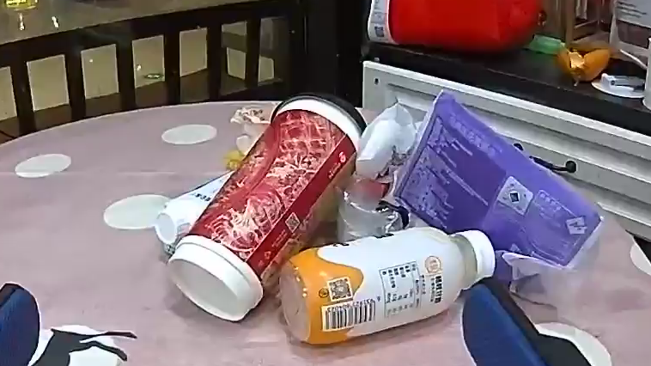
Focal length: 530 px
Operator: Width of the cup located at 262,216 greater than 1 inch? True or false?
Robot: True.
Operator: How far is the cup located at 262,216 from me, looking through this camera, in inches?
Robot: 13.1 inches.
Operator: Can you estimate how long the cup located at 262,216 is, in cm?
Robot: 17.9 centimetres.
